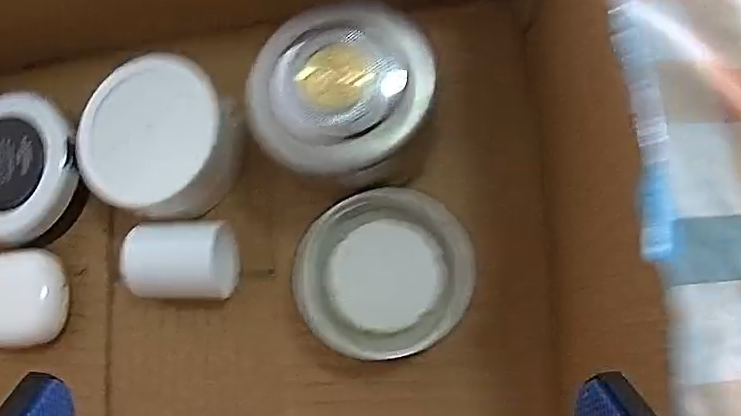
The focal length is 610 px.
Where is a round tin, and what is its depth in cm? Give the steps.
Location: (383, 286)
Edges: (305, 319), (465, 232)
Size in the image = √((465 − 305)² + (319 − 232)²) = 182 px
Physical size ≈ 6.9 cm
Distance from the camera = focal length × physical size ÷ size in the image = 610 × 6.9 ÷ 182 = 23.1 cm
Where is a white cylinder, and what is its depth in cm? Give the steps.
Location: (178, 261)
Edges: (119, 258), (239, 261)
Size in the image = √((239 − 119)² + (261 − 258)²) = 120 px
Physical size ≈ 5.2 cm
Distance from the camera = focal length × physical size ÷ size in the image = 610 × 5.2 ÷ 120 = 26.4 cm
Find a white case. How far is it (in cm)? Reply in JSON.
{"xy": [18, 296], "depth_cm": 25.8}
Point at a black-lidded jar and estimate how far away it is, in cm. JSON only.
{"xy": [13, 169], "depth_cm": 26.6}
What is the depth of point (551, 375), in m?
0.23
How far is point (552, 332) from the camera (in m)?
0.24
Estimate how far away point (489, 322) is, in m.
0.24
